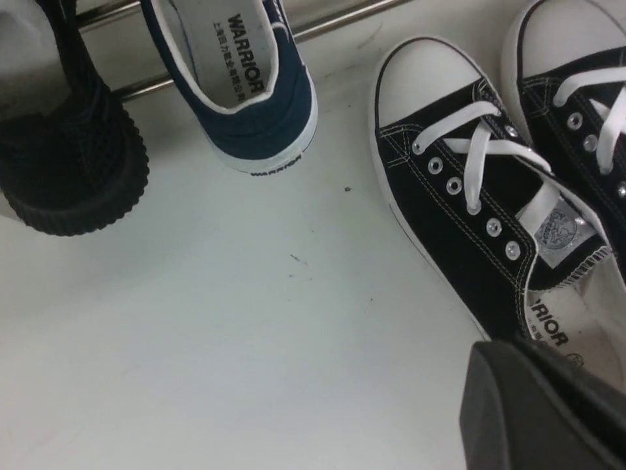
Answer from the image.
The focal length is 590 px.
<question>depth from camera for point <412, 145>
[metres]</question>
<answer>0.377 m</answer>
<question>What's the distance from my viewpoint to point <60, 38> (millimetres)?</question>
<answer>300 mm</answer>
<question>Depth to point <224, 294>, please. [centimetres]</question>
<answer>41.4 cm</answer>
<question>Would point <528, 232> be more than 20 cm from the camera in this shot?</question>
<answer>yep</answer>
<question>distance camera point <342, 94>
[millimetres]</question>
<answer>440 mm</answer>
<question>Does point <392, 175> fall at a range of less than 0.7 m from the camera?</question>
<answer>yep</answer>
